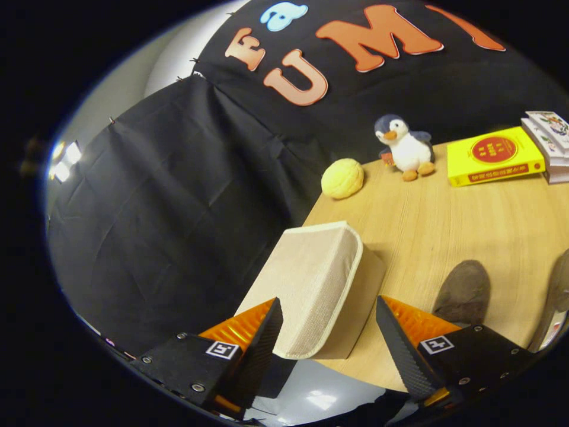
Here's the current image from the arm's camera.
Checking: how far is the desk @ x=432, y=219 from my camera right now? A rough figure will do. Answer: 14 inches
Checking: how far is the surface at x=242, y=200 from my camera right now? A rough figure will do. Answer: 40 inches
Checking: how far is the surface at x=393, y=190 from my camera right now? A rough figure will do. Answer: 21 inches
